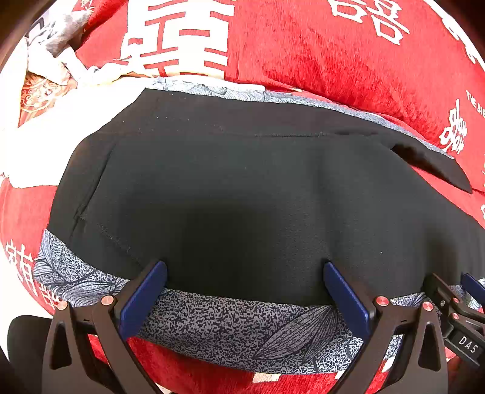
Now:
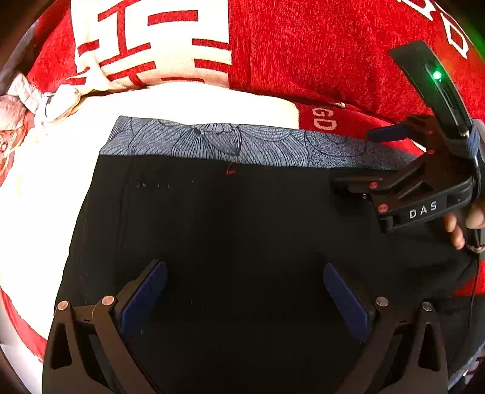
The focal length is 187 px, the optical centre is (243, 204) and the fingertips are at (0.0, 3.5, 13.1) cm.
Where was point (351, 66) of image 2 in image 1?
[300, 62]
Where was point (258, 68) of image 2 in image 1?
[243, 68]
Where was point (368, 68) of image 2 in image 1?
[311, 61]
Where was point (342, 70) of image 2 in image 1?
[295, 65]
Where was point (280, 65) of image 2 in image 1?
[256, 65]
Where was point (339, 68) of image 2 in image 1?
[293, 64]
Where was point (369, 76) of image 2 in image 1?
[313, 66]
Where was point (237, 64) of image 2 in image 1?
[230, 65]
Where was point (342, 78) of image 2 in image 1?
[296, 71]
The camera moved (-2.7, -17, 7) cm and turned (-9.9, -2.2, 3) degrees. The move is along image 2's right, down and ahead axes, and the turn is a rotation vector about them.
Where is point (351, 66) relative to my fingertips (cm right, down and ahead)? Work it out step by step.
Match in image 1: (300, 62)
Lens distortion: too large to triangulate
Estimated depth: about 16.2 cm
Right of the camera: about 14.1 cm
Down from the camera: about -18.0 cm
From the fingertips = (right, down, depth) - fingertips = (14.1, -18.0, 16.2) - (0.0, 3.5, 13.1) = (14.1, -21.5, 3.1) cm
Is that point where the fingertips would close? no
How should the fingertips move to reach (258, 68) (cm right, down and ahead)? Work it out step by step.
Match in image 1: (243, 68)
Lens distortion: too large to triangulate
Estimated depth: about 20.5 cm
Right of the camera: about 2.0 cm
Down from the camera: about -18.8 cm
From the fingertips = (right, down, depth) - fingertips = (2.0, -18.8, 20.5) - (0.0, 3.5, 13.1) = (2.0, -22.3, 7.4) cm
Is that point where the fingertips would close? no
